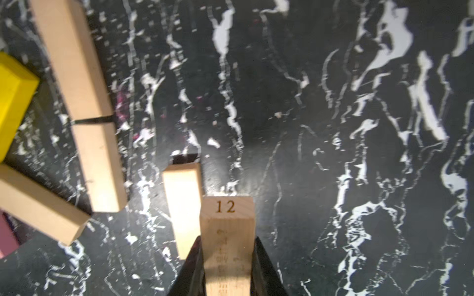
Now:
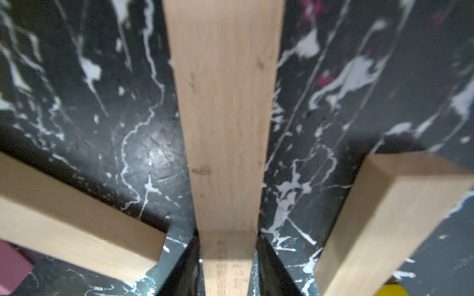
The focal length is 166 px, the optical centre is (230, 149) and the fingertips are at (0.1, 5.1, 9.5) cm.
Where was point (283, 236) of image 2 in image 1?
[153, 216]
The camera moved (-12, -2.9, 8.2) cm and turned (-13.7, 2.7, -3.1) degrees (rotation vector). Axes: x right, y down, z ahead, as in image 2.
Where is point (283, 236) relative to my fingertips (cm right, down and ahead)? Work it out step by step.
In image 1: (153, 216)
Lens distortion: small
Corrected for the turn = (153, 216) rotated by (13.7, -2.7, 3.1) degrees = (146, 170)
Shift in x = 146 - 283 = -137 px
Pixels from centre = 146 - 230 = -84 px
Depth = (focal length · move right - pixels from centre · move ahead) / shift = (166 · (-12) - (-84) · 8.2) / (-137) = (-1992 - (-688.8)) / (-137) = -1303.2 / (-137) = 9.5 cm
Right of the camera ≈ 3.1 cm
Down from the camera ≈ 4.6 cm
Offset = (right, down, depth) - fingertips = (3.1, 4.6, 9.5) - (0.1, 5.1, 9.5) = (3.0, -0.5, 0.0) cm
Between the fingers? maybe
